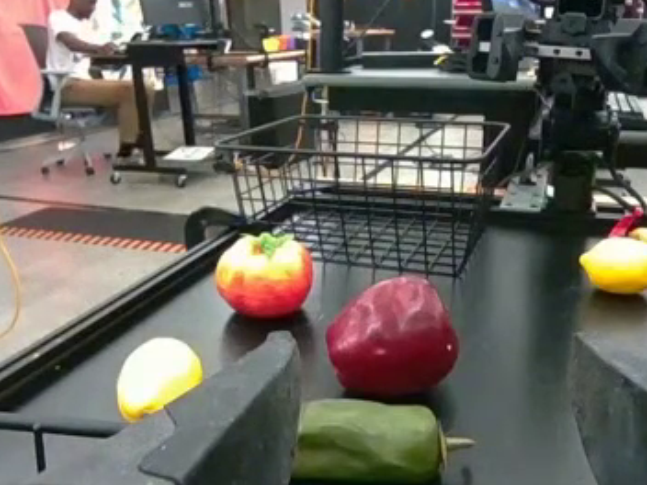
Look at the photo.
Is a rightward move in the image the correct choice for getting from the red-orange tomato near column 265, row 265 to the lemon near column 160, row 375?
no
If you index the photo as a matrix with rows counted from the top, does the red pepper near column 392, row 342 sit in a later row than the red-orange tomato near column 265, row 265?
yes
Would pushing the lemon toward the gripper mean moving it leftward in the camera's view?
no
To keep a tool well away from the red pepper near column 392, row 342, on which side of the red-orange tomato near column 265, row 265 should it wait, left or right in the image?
left
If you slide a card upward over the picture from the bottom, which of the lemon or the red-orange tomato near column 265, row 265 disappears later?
the red-orange tomato
